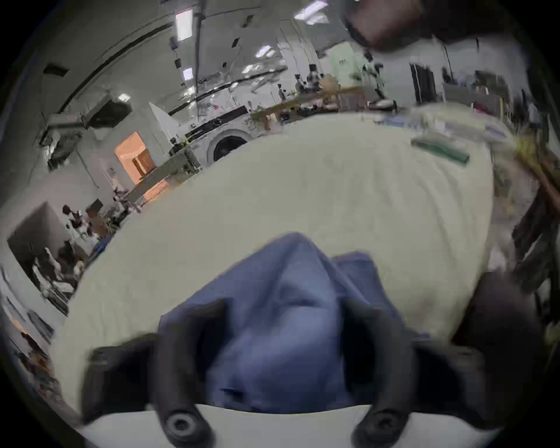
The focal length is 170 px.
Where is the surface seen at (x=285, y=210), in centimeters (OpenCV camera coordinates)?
(0.9, -2.3, 27.8)

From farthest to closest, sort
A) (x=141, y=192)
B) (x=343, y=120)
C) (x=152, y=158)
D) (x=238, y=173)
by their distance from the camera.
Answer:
(x=152, y=158), (x=141, y=192), (x=343, y=120), (x=238, y=173)

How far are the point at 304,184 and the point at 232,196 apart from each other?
7.28 inches

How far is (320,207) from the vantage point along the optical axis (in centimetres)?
25.4

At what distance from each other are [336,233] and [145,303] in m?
0.34

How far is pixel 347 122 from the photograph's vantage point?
628 mm

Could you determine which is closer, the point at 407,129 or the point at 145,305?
the point at 145,305

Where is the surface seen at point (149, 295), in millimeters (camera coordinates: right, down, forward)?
(-241, 131, 227)

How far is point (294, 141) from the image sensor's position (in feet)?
1.95

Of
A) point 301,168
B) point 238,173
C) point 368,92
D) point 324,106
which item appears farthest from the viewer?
point 324,106

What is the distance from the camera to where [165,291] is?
0.22 metres

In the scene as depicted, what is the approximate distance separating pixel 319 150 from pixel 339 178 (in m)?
0.18

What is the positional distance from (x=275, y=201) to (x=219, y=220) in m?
0.12

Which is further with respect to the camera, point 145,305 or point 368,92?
point 368,92

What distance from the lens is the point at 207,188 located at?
0.53 m

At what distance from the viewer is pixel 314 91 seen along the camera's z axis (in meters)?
1.72

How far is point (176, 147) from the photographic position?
6.999 feet

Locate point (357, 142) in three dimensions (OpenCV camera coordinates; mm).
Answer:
(223, -236, 411)

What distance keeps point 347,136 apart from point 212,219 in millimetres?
486

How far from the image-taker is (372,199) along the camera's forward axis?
0.23 meters

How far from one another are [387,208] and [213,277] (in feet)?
0.88

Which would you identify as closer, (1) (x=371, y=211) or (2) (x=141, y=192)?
(1) (x=371, y=211)

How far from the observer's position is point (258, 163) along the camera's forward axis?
52.8 centimetres
